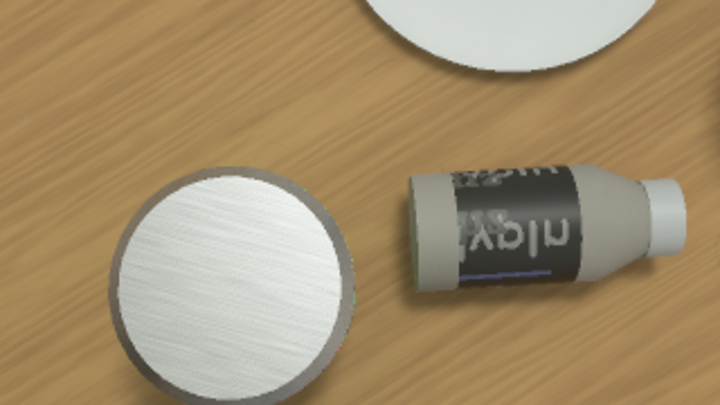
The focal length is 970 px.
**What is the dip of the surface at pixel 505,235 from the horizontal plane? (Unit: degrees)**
12

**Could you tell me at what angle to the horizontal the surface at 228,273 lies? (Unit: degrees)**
0

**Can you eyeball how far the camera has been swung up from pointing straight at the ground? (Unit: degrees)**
7

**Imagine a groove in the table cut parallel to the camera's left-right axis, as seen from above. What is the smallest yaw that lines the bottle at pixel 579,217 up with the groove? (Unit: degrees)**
4

